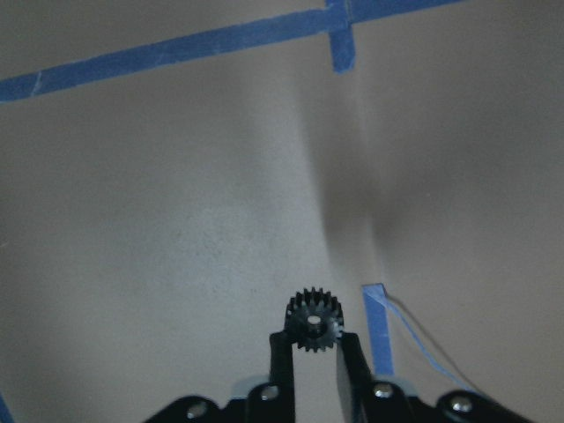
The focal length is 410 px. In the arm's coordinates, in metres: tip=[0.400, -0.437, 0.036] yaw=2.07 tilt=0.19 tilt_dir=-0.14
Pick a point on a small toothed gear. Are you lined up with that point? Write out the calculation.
Small toothed gear: at (314, 322)
Spot straight below the gripper: (314, 356)
Gap right in the image: about -0.001 m
Gap up in the image: about 0.009 m
Image right, in the arm's axes = (cos(yaw), sin(yaw)) = (cos(2.07), sin(2.07)) = (-0.479, 0.878)
Image up, in the arm's axes = (-sin(yaw), cos(yaw)) = (-0.878, -0.479)
Move = gap right * image right + gap up * image up = -0.001 * (-0.479, 0.878) + 0.009 * (-0.878, -0.479) = (-0.007, -0.005) m
Target = tip + move = (0.400, -0.437) + (-0.007, -0.005) = (0.393, -0.442) m
Distance to move = sqrt((-0.007)^2 + (-0.005)^2) = 0.009 m
Lined up (within 0.02 m)? 0.009 < 0.02, so yes
